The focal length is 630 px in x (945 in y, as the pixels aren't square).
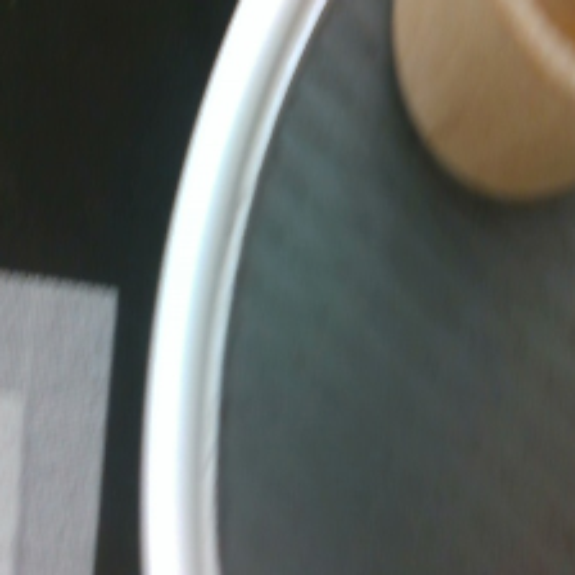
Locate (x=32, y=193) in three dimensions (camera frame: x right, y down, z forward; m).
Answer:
(-0.142, -0.034, 0.343)

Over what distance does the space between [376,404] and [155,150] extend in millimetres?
215

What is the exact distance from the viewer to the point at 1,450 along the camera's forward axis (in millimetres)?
336

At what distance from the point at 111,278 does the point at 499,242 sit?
0.231 meters

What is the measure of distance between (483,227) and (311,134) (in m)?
0.048

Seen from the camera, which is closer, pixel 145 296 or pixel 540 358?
pixel 540 358

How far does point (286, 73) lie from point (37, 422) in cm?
23.7

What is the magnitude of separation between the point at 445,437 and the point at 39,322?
9.78 inches

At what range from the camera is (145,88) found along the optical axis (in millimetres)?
344

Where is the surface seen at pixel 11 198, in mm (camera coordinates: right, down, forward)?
(-153, -32, 343)

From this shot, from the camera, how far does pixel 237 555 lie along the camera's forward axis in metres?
0.161

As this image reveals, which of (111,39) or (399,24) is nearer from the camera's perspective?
(399,24)

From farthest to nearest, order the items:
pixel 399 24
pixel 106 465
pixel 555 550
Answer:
pixel 106 465, pixel 555 550, pixel 399 24

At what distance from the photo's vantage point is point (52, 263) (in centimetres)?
34.1

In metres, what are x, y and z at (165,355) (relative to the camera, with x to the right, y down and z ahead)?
(-0.032, 0.011, 0.155)

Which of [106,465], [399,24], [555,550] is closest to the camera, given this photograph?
[399,24]

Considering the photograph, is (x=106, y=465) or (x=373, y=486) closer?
(x=373, y=486)

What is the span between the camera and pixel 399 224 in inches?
6.47

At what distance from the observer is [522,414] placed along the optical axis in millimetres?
165

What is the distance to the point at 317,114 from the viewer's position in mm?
163

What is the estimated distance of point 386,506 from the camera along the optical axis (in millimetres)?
163

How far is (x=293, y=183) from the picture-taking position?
16.3 centimetres
